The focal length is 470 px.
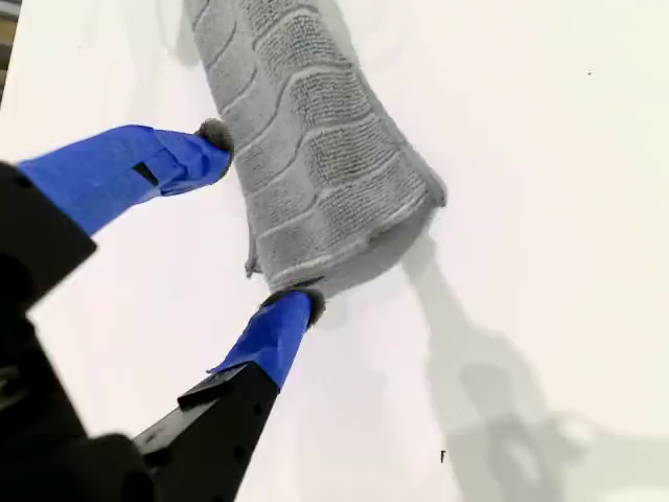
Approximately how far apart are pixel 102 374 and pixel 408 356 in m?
0.228

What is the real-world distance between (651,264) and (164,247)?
238 millimetres

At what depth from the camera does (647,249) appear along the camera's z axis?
0.155 meters

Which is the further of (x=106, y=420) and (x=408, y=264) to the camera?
(x=106, y=420)

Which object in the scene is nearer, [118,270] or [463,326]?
[463,326]

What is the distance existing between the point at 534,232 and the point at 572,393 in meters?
0.058

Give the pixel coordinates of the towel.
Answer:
[315,157]

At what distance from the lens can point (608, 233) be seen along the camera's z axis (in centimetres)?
16.0

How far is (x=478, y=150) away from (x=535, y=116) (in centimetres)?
2.2

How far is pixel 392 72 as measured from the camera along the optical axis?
19.0cm

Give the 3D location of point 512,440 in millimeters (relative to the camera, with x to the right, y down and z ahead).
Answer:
(65, 71, 176)

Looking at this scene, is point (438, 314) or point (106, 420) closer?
point (438, 314)

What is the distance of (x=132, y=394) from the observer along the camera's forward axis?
0.982ft

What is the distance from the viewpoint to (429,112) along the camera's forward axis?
18.2 cm

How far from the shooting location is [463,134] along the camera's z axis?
17.6cm

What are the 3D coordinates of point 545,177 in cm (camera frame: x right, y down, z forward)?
(7.2, -2.6, 16.6)

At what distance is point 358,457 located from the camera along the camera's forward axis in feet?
0.676

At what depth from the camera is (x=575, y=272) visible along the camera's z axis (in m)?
0.164
